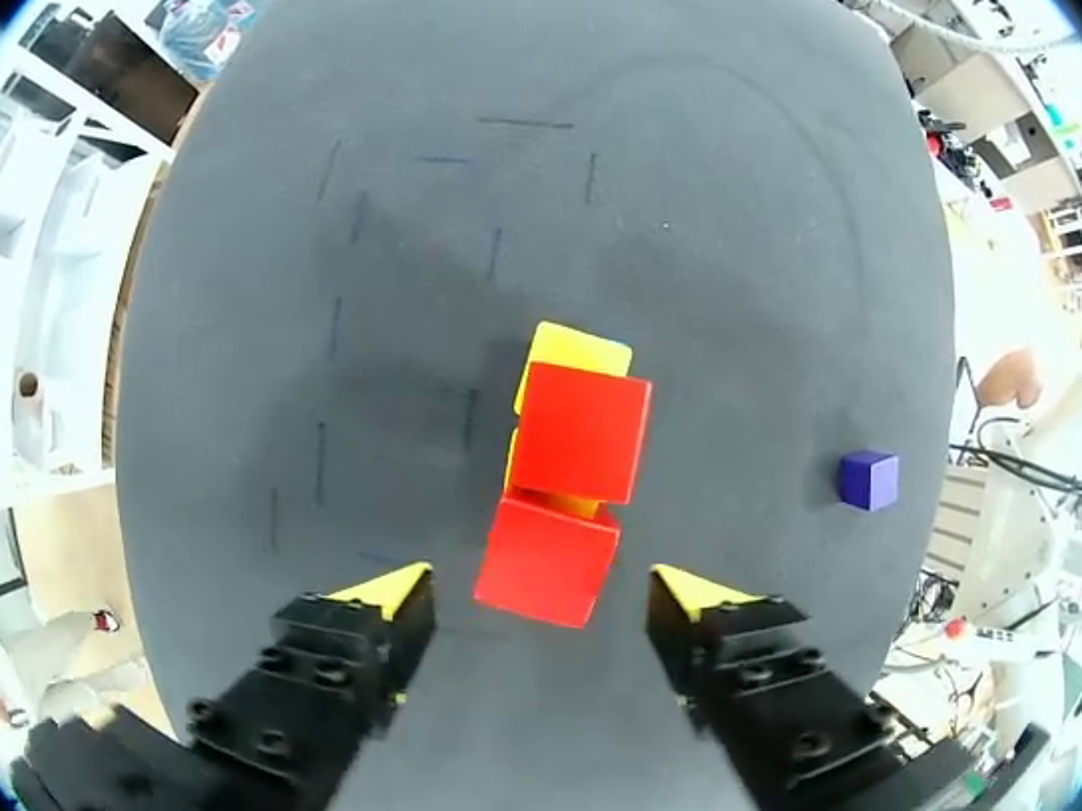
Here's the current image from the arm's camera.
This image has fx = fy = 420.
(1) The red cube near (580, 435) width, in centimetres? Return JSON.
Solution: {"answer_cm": 3.0}
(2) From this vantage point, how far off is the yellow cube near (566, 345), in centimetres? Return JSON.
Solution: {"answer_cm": 13.0}
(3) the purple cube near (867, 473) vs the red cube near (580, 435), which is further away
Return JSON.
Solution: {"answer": "purple cube"}
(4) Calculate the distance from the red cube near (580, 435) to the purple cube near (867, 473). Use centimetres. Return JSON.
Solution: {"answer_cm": 21.4}
